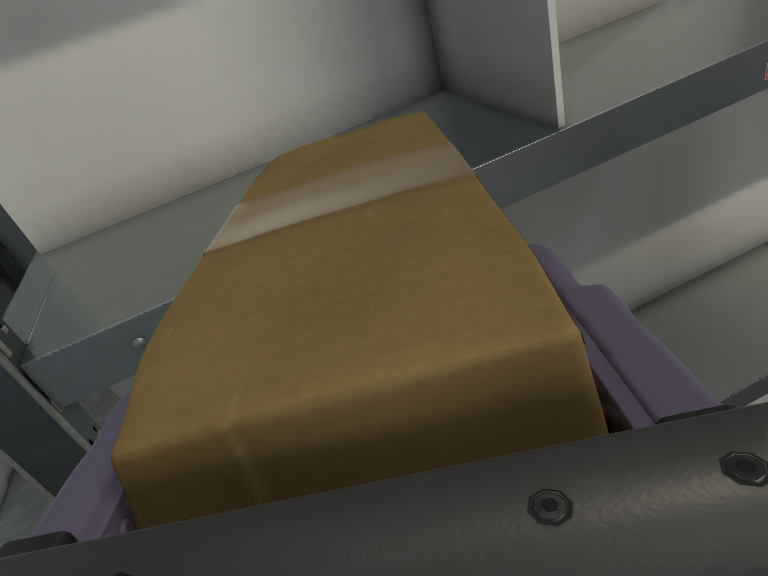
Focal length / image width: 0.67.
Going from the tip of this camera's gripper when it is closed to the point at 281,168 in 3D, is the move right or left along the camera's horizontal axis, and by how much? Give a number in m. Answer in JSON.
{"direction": "left", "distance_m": 0.039}

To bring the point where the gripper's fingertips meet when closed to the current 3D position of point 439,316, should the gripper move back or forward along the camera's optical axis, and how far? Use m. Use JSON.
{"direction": "back", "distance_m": 0.069}

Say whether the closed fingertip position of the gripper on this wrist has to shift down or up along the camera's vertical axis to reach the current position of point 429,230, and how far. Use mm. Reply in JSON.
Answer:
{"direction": "up", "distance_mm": 20}

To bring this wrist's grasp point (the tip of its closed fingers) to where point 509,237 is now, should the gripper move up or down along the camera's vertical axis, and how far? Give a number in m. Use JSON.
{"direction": "up", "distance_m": 0.017}

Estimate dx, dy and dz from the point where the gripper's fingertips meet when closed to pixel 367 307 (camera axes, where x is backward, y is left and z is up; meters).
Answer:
(0.062, -0.002, 0.004)

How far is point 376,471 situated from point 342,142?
186 millimetres

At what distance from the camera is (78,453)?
13.68 inches

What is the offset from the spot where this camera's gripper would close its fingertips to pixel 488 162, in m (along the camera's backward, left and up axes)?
(-0.206, -0.077, 0.094)

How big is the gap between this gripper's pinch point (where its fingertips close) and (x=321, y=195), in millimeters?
44

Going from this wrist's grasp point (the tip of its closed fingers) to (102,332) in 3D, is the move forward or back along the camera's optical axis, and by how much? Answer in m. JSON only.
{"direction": "forward", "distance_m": 0.167}

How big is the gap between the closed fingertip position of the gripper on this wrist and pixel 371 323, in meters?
0.067

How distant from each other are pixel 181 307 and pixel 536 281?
7.8cm

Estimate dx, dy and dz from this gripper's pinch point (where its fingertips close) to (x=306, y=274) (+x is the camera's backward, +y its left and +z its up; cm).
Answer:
(4.0, 1.2, 1.0)

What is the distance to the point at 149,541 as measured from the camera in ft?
0.212

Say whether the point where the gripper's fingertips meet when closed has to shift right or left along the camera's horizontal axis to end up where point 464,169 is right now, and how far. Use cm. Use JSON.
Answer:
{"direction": "right", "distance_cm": 2.8}

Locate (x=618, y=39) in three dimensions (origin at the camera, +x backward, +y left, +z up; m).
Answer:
(-0.497, -0.225, 0.238)

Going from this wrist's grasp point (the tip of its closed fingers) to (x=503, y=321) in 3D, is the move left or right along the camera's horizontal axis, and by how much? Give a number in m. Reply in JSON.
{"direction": "right", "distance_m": 0.023}

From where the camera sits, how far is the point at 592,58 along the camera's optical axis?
474 mm

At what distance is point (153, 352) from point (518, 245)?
0.074 m

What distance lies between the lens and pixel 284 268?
119mm
